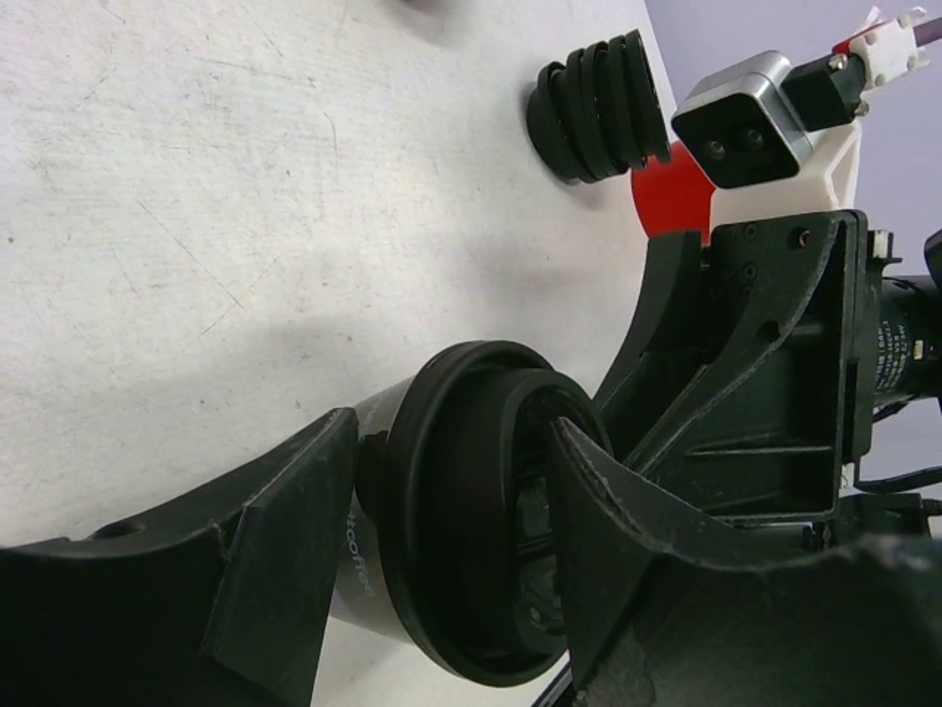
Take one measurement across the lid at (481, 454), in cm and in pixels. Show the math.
Actual span ~ 8.0 cm
Endpoints: (442, 666), (503, 340)
Span in the image = sqrt((503 - 442)**2 + (666 - 340)**2) = 332 px
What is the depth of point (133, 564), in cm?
5.3
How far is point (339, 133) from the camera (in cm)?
27.0
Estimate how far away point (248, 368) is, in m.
0.211
